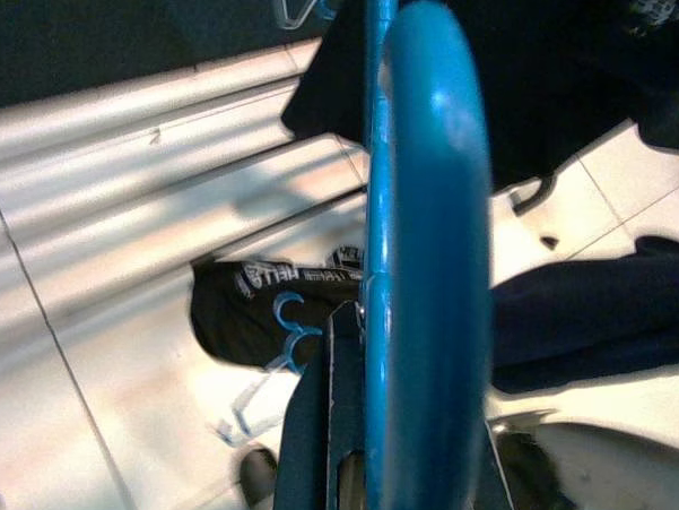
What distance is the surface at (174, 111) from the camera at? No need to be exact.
approx. 818 millimeters
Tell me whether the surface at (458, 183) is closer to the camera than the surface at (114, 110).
yes
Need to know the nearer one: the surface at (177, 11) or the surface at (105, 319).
the surface at (105, 319)
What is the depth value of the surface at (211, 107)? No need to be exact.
approx. 846 millimeters
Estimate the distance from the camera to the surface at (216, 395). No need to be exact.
approx. 690 millimeters
